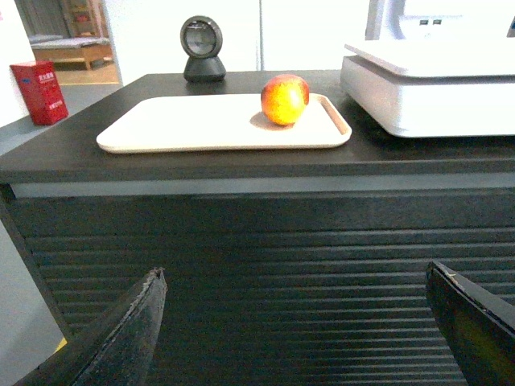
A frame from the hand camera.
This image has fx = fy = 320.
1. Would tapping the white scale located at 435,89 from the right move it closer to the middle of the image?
yes
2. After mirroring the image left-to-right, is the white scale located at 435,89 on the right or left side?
left
